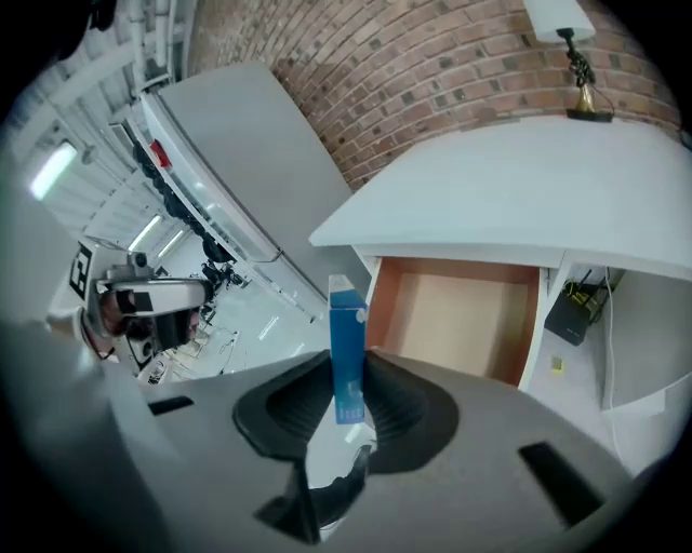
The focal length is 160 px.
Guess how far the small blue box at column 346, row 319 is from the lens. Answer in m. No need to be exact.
The depth is 0.09 m.
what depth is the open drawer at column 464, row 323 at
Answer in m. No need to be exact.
Depth: 0.26 m.
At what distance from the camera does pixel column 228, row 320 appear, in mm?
That's 2538 mm.
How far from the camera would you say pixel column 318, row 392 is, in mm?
Pixel column 318, row 392 sits about 85 mm away.
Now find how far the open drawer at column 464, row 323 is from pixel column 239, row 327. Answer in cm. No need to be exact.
It comes to 274 cm.
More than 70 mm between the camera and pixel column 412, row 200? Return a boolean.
true
